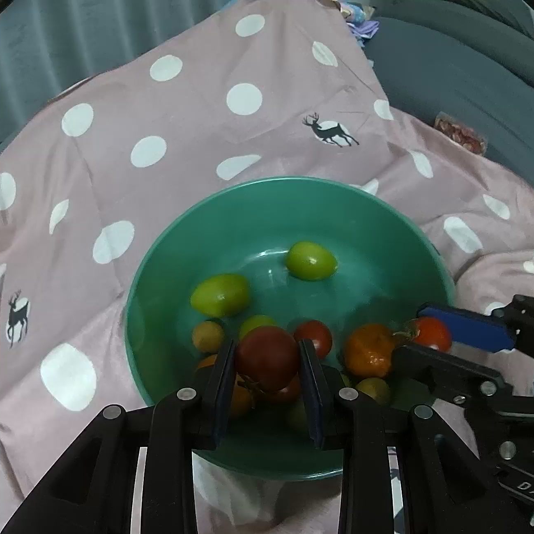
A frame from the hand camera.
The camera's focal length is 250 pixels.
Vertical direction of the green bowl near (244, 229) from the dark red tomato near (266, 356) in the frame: up
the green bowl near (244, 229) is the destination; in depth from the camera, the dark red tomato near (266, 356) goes farther
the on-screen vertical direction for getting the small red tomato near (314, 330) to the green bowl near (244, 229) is up
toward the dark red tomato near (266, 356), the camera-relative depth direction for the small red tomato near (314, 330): closer
